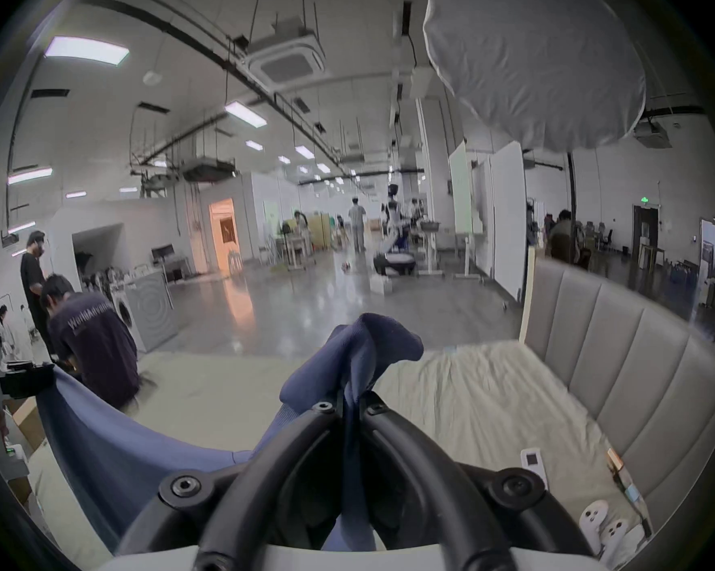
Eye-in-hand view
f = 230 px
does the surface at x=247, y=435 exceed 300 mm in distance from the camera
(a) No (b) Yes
b
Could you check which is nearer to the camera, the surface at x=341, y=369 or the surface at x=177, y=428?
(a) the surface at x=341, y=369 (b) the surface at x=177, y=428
a
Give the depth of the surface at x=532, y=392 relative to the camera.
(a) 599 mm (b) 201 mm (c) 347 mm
a
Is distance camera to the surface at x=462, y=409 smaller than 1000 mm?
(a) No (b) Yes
b
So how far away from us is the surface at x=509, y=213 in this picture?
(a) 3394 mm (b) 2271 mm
b
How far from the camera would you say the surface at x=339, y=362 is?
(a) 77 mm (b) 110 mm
b
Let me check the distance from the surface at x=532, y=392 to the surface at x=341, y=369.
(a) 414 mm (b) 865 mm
b
